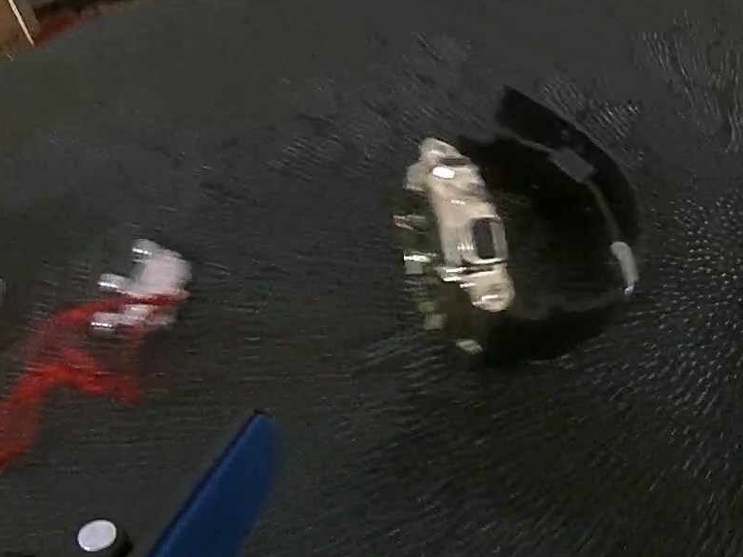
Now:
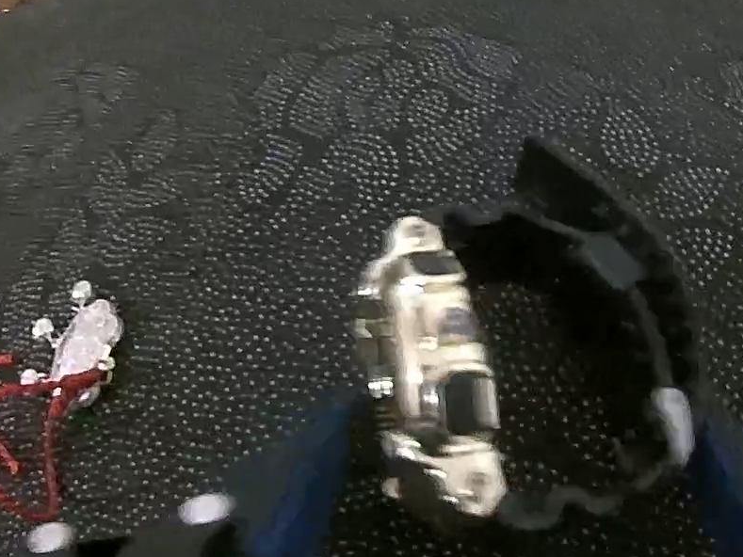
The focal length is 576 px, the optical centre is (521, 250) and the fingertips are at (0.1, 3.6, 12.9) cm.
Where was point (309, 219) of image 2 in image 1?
[328, 174]
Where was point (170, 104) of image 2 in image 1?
[191, 108]
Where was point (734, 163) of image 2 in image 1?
[642, 101]
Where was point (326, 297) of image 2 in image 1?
[349, 223]
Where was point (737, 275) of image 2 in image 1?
[648, 176]
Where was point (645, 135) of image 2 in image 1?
[573, 90]
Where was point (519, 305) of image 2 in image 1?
[511, 205]
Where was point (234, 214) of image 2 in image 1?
[264, 178]
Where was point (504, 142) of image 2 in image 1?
[468, 106]
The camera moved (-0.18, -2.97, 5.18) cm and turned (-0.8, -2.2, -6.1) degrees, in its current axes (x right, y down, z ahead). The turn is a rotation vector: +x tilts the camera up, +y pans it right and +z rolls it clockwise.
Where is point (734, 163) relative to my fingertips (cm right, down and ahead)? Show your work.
In image 1: (642, 101)
Lens distortion: small
With the camera's turn undone = (642, 101) rotated by (0.8, 2.2, 6.1) degrees = (682, 106)
Disparity in y = 106 − 163 = -57 px
Pixels from centre = 106 − 250 = -144 px
Depth = (focal length × move down − pixels from centre × move ahead) / disparity = (576 × (-2.97) − (-144) × 5.18) / (-57) = (-1710.72 − (-745.92)) / (-57) = -964.8 / (-57) = 16.9 cm
Right of the camera ≈ 6.6 cm
Down from the camera ≈ -2.7 cm
Offset = (right, down, depth) − fingertips = (6.6, -2.7, 16.9) − (0.1, 3.6, 12.9) = (6.5, -6.3, 4.0) cm
Would closing now pinch that exact spot? no
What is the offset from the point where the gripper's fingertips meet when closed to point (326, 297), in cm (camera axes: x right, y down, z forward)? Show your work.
In image 1: (349, 223)
Lens distortion: small
With the camera's turn undone = (349, 223) rotated by (0.8, 2.2, 6.1) degrees = (377, 198)
Disparity in y = 198 − 297 = -99 px
Pixels from centre = 198 − 250 = -52 px
Depth = (focal length × move down − pixels from centre × move ahead) / disparity = (576 × (-2.97) − (-52) × 5.18) / (-99) = (-1710.72 − (-269.36)) / (-99) = -1441.36 / (-99) = 14.6 cm
Right of the camera ≈ -5.1 cm
Down from the camera ≈ 1.2 cm
Offset = (right, down, depth) − fingertips = (-5.1, 1.2, 14.6) − (0.1, 3.6, 12.9) = (-5.2, -2.4, 1.7) cm
Would closing now pinch that exact spot? no
